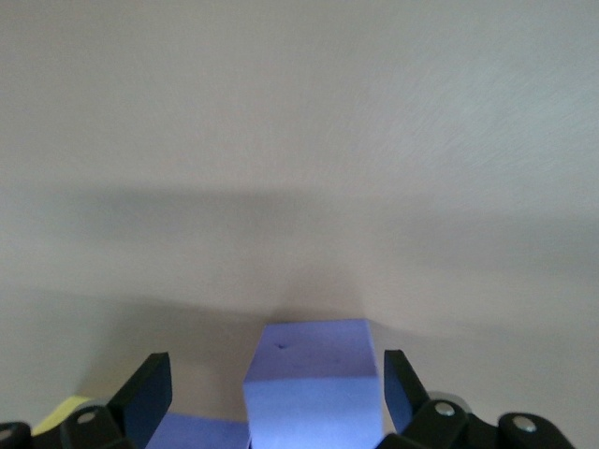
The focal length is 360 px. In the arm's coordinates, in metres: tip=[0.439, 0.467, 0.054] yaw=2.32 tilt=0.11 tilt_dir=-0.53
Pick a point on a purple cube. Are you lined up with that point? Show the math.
Purple cube: at (313, 379)
Where the gripper would land: (278, 357)
Error right in the picture ≈ 0.016 m
Error up in the picture ≈ -0.003 m
Picture right, in the arm's axes = (cos(yaw), sin(yaw)) = (cos(2.32), sin(2.32)) = (-0.681, 0.732)
Picture up, in the arm's axes = (-sin(yaw), cos(yaw)) = (-0.732, -0.681)
Move = error right · picture right + error up · picture up = 0.016 · (-0.681, 0.732) + (-0.003) · (-0.732, -0.681) = (-0.009, 0.014) m
New position = tip + move = (0.439, 0.467) + (-0.009, 0.014) = (0.430, 0.481) m
Distance to move = √((-0.009)² + 0.014²) = 0.017 m
Lined up (within 0.02 m)? 0.017 < 0.02, so yes
